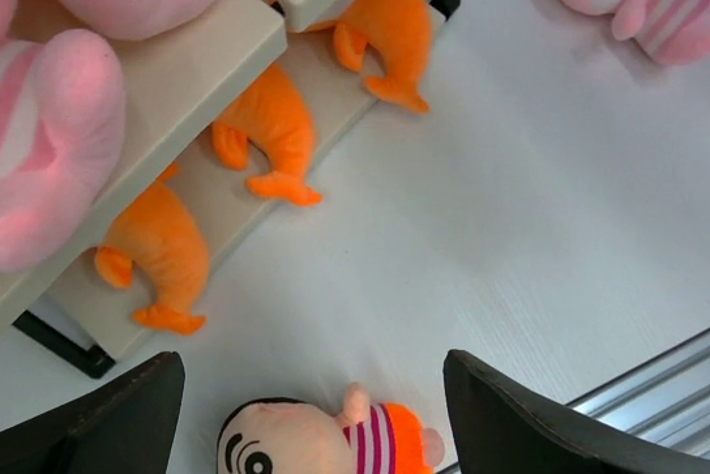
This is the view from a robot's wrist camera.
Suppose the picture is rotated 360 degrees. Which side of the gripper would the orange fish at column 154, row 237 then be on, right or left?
left
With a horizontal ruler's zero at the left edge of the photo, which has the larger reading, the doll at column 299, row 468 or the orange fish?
the doll
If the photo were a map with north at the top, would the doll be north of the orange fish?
no
